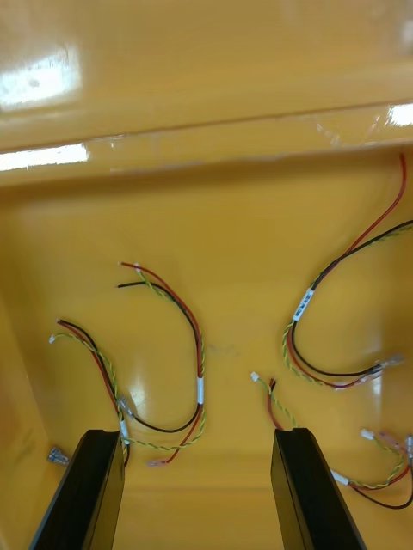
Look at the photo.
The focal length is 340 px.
Q: Estimate the camera's range to the point at 83,320. Roughly is fine. Write numbers in words.
A: two hundred fifty-two millimetres
Q: If I'm looking through this camera, how far away is the point at 383,461? Roughly is fine. Write numbers in words.
A: two hundred sixty-seven millimetres
Q: Determine whether the point at 96,363 is positioned at a distance of less than 100 millimetres from the camera. Reply YES or NO.
A: NO
Q: Could you estimate how far the point at 132,520 is from the camera? Roughly is fine. Write numbers in words.
A: two hundred eighty-seven millimetres
Q: I want to know how far the point at 342,228 is from the camera. Roughly is fine. Write numbers in words.
A: two hundred thirteen millimetres
Q: Based on this photo, what's the distance between the point at 255,118 and the point at 132,520? Roughly is fine. Write numbers in words.
A: three hundred twenty-three millimetres
Q: how far the point at 349,144 from the point at 383,461
Roughly is fine. Write numbers in words.
A: two hundred fifty-three millimetres
Q: I want to know how far the point at 342,228 is from the point at 96,363. Roughly is fine. Write numbers in words.
A: two hundred three millimetres
